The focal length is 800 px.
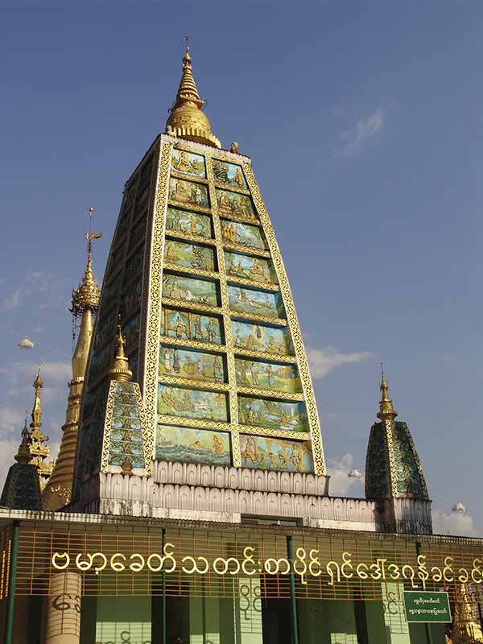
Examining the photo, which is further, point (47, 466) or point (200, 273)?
point (47, 466)

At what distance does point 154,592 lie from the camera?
995 inches

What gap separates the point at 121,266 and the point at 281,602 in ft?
49.1

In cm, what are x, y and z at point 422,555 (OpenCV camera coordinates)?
(544, 703, 2408)

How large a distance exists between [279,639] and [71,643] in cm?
1095

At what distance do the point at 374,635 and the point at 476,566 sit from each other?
405 cm

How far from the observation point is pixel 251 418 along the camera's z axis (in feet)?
97.2

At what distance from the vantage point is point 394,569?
24.2 m

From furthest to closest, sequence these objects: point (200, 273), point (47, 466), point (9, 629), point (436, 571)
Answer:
point (47, 466) > point (200, 273) > point (436, 571) > point (9, 629)

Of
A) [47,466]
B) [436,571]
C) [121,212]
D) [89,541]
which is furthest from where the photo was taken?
[47,466]

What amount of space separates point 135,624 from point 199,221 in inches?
642

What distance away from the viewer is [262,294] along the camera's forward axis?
32781mm

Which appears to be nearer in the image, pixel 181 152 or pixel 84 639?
pixel 84 639

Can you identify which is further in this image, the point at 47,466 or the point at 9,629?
the point at 47,466

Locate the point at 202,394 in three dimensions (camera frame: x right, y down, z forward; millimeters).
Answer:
(-1421, 2651, 29125)

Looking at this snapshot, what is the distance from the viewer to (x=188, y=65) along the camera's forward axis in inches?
1583

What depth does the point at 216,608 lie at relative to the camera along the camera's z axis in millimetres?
24234

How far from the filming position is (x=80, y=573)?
21078mm

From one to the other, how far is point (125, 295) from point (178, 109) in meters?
10.8

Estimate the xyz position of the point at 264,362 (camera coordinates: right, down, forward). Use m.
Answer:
(0.89, 1.58, 31.16)

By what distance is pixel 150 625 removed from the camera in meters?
23.6

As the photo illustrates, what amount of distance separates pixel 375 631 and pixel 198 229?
16.7m

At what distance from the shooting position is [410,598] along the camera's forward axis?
21.9 meters
